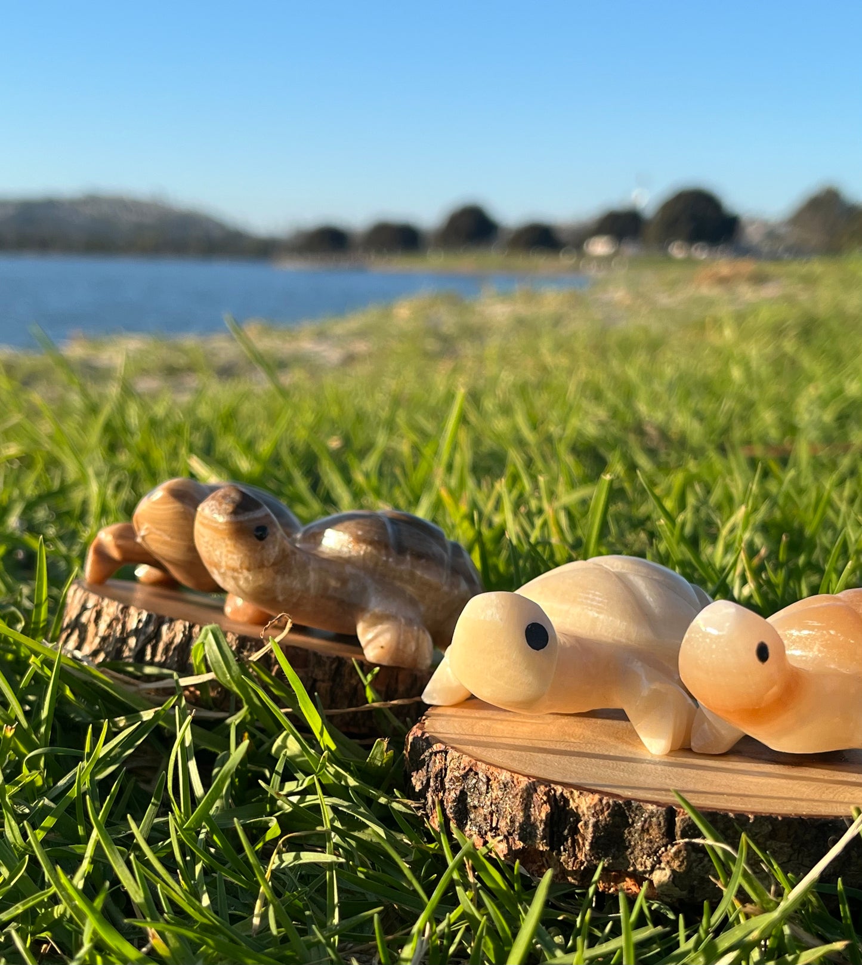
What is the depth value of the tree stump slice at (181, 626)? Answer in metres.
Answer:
0.344 m
